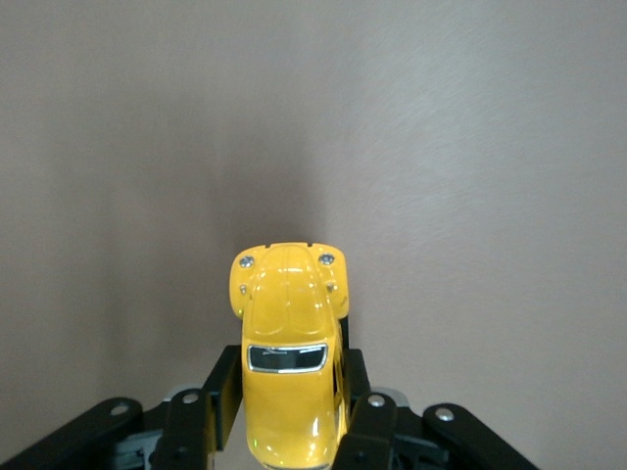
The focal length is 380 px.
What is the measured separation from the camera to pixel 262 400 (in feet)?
0.454

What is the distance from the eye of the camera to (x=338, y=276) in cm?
14.7

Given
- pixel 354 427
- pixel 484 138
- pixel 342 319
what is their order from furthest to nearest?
pixel 484 138, pixel 342 319, pixel 354 427

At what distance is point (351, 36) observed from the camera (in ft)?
0.601

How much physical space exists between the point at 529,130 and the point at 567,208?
0.147 feet

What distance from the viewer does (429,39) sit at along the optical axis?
0.183 metres

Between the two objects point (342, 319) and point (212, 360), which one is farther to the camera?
point (212, 360)

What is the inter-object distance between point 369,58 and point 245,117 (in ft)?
0.222

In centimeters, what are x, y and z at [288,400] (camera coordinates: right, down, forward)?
(-1.0, 5.9, 13.7)

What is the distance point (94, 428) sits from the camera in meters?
0.101

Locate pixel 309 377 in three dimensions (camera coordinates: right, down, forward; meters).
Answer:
(-0.003, 0.050, 0.136)

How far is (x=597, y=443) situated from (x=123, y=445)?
24.4 cm

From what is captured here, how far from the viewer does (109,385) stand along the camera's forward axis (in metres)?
0.213

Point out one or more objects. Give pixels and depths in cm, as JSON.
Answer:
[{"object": "car", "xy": [289, 313], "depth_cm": 14.1}]

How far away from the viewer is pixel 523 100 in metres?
0.186

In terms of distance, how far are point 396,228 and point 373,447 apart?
0.405 ft

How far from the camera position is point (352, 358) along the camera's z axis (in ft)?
0.485

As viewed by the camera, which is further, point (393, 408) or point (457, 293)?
point (457, 293)
